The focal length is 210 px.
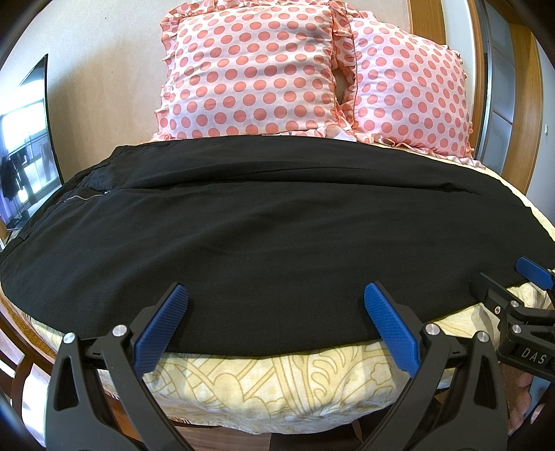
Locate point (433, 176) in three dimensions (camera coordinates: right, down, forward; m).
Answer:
(0.227, -0.074, 0.244)

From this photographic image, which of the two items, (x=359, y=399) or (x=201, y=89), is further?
(x=201, y=89)

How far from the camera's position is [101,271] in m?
0.113

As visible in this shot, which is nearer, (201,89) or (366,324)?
(366,324)

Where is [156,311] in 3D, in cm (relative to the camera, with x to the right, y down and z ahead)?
(-5.4, 3.8, 7.8)

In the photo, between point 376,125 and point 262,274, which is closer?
point 262,274

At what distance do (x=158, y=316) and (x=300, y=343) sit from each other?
65 mm

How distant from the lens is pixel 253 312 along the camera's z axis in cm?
10.3

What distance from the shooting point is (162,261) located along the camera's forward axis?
12.2cm

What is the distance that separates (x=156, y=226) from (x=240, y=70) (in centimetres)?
40.7

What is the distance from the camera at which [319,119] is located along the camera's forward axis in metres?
0.427

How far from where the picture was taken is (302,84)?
39.6 cm

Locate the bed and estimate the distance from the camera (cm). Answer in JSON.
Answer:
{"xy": [264, 385], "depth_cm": 7.4}

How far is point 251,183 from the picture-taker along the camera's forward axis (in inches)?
8.91

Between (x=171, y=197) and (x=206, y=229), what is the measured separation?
0.076 meters

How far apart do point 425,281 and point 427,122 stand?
1.556ft

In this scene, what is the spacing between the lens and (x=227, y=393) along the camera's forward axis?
2.74 inches

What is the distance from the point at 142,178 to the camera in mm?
226
